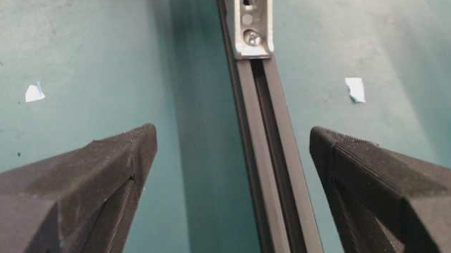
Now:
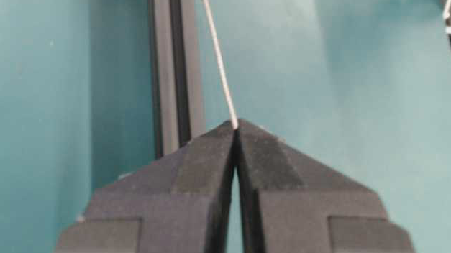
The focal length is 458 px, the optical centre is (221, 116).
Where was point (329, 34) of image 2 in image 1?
[437, 140]
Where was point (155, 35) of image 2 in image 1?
[256, 169]
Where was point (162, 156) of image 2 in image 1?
on the gripper
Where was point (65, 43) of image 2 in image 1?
[157, 186]
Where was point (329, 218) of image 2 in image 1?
on the gripper
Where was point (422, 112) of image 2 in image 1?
out of view
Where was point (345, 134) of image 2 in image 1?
out of view
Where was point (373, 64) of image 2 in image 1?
out of view
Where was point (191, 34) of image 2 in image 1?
[294, 164]
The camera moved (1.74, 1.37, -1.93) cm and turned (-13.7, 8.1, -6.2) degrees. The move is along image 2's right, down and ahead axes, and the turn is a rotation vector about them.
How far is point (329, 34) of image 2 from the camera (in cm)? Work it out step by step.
Same point in image 1: (437, 140)
Lens distortion: small
Without the rotation = (437, 140) rotated by (13.7, -8.1, 6.2) degrees = (366, 50)
Disparity in x = 366 - 329 = 37 px
Pixels from centre = 366 - 221 = 145 px
Depth = (focal length · move right - pixels from centre · move ahead) / disparity = (458 · 1.74 - 145 · (-1.93)) / 37 = (796.92 - (-279.85)) / 37 = 1076.77 / 37 = 29.1 cm
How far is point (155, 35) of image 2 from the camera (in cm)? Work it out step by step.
Same point in image 1: (256, 169)
Lens distortion: small
Without the rotation = (256, 169) rotated by (13.7, -8.1, 6.2) degrees = (191, 59)
Disparity in x = 191 - 155 = 36 px
Pixels from centre = 191 - 221 = -30 px
Depth = (focal length · move right - pixels from centre · move ahead) / disparity = (458 · 1.74 - (-30) · (-1.93)) / 36 = (796.92 - 57.9) / 36 = 739.02 / 36 = 20.5 cm
